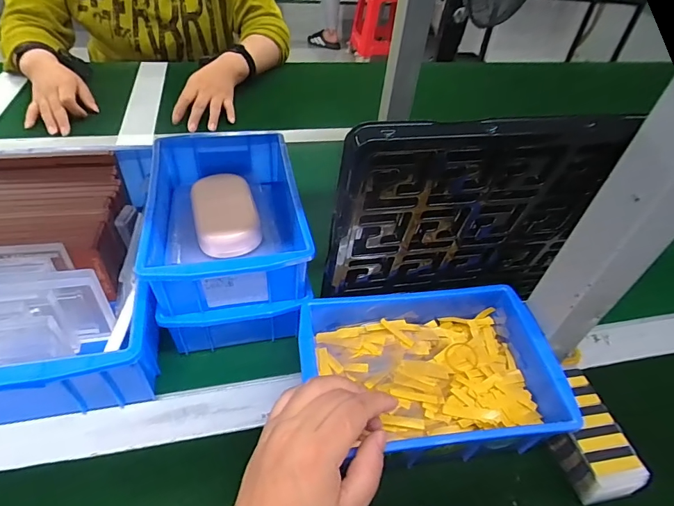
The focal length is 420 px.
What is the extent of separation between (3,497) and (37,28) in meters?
0.832

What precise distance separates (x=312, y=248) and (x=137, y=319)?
142 mm

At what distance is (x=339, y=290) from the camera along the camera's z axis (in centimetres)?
36.1

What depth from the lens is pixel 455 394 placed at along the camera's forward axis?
34.0cm

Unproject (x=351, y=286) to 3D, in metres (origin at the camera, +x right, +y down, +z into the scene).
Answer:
(0.012, 0.029, 0.363)

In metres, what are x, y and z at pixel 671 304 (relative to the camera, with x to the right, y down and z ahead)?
(0.424, 0.066, 0.528)

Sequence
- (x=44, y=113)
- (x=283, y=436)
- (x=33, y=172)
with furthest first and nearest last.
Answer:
1. (x=44, y=113)
2. (x=33, y=172)
3. (x=283, y=436)

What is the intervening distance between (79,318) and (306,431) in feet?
0.838

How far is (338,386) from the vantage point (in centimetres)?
28.5

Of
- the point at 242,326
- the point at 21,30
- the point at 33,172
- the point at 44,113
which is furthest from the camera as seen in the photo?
the point at 21,30

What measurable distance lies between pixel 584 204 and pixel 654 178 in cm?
5.3

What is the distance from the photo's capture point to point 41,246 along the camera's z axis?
1.175ft

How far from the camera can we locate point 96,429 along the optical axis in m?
0.330

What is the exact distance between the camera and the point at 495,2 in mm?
997

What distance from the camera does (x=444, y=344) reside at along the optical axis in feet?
1.235

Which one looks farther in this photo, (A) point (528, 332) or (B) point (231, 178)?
(B) point (231, 178)

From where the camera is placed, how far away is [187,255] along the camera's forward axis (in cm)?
38.0

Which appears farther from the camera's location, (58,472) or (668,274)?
(668,274)

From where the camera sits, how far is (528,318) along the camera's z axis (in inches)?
14.12

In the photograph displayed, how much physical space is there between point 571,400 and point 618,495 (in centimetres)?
8.6

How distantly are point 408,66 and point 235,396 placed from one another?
0.497 meters

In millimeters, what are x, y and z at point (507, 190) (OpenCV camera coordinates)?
(122, -45, 298)

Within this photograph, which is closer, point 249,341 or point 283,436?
point 283,436
